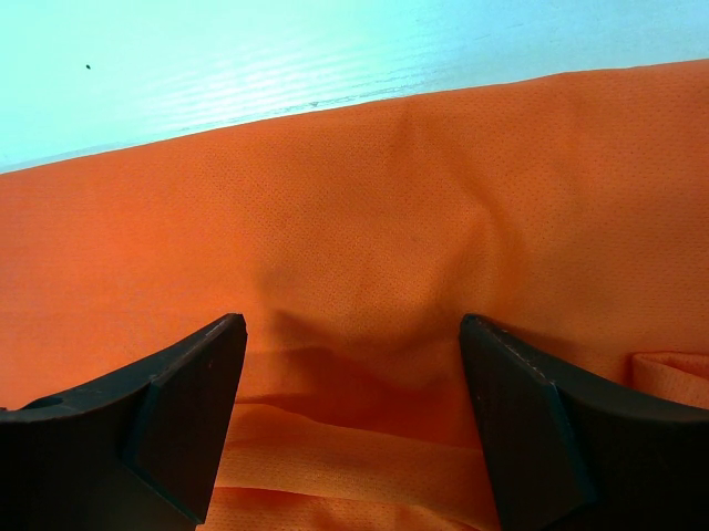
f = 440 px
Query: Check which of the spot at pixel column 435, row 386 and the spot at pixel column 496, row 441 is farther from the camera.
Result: spot at pixel column 435, row 386
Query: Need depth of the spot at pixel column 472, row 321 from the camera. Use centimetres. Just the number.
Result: 13.3
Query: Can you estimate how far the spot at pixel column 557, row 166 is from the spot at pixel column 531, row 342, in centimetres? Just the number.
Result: 5.3
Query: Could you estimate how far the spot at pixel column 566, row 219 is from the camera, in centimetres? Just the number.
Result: 12.5
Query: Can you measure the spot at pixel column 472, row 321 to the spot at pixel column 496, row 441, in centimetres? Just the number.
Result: 3.6
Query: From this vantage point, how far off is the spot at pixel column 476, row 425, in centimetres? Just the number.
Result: 13.0
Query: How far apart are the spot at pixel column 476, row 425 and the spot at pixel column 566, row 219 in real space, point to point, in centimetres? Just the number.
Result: 6.6
